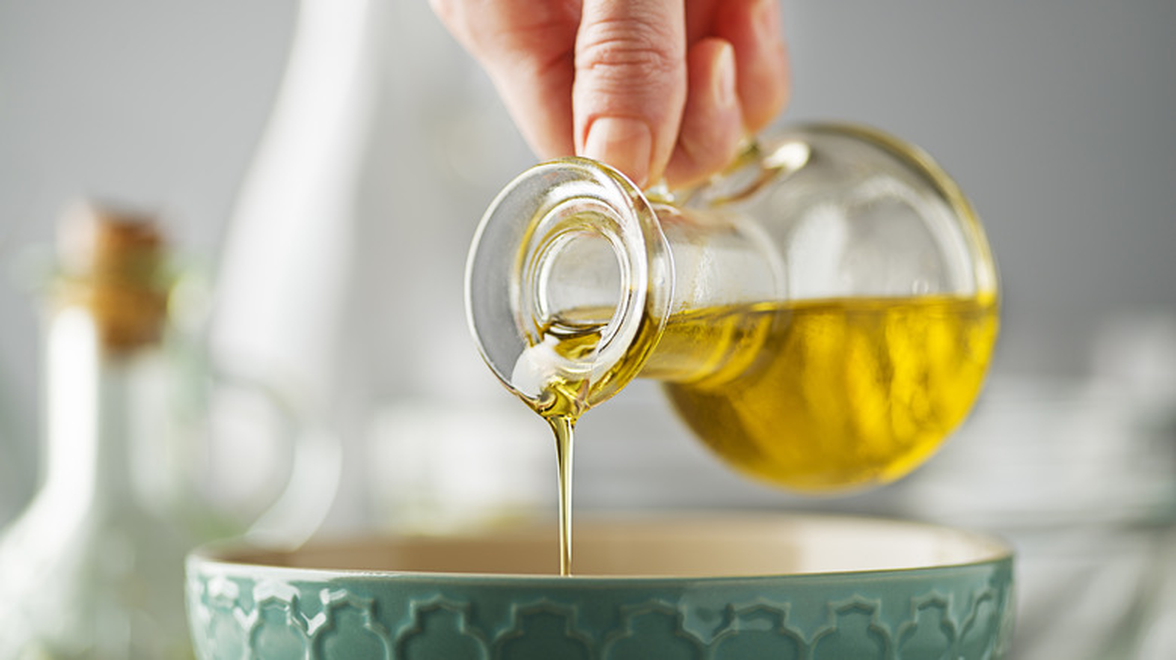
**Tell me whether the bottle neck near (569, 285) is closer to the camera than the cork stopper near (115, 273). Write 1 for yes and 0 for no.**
1

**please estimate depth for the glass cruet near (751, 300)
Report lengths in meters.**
0.326 meters

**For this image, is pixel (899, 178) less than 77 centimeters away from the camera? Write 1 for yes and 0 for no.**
1

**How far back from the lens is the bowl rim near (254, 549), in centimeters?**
33.7 centimeters

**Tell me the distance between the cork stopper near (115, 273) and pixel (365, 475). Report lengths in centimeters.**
14.7 centimeters

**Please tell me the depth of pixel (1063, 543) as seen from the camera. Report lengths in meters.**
0.511 meters

